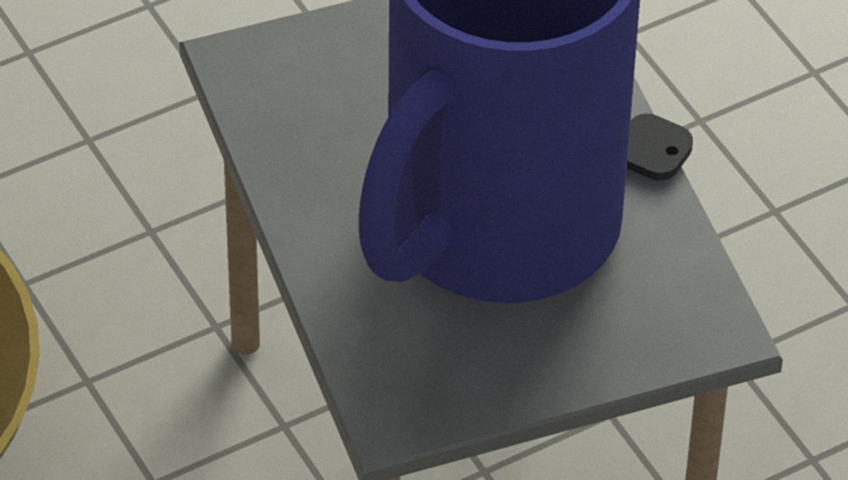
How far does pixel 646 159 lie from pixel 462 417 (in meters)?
0.11

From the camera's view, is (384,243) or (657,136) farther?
(657,136)

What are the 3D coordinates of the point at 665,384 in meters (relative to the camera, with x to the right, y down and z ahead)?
(0.070, 0.042, 1.092)

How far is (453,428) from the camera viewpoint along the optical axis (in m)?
1.08

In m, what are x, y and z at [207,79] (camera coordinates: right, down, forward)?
(-0.067, -0.050, 1.167)

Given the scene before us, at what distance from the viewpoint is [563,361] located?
1097mm

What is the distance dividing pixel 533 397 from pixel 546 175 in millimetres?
67

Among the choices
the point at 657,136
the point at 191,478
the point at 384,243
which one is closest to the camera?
the point at 384,243

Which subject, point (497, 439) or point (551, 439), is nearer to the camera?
point (497, 439)

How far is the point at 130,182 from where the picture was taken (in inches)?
51.96

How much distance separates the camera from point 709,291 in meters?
1.11

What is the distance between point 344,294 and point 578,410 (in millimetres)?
80

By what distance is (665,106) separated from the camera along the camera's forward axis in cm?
134.6

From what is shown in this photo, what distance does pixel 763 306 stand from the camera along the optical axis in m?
1.29

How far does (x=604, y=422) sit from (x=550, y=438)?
0.02 m

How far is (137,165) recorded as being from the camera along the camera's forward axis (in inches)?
52.16

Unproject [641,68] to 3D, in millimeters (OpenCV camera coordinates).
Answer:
(79, -62, 1358)

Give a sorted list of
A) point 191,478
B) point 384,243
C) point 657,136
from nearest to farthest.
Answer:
1. point 384,243
2. point 657,136
3. point 191,478

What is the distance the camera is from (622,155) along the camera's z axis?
3.591 feet

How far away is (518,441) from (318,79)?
0.15 meters

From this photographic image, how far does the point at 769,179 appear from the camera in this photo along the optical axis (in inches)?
52.14

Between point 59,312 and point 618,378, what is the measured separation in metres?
0.26
